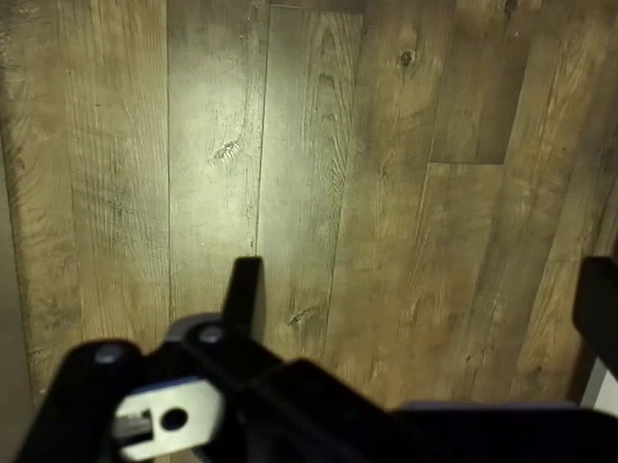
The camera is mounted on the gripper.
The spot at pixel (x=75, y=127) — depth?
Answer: Approx. 35.2 inches.
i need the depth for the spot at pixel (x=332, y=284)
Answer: Approx. 43.5 inches.
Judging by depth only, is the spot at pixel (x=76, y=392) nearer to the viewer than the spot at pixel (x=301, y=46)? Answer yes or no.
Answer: Yes.
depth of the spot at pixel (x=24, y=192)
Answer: Approx. 36.2 inches.
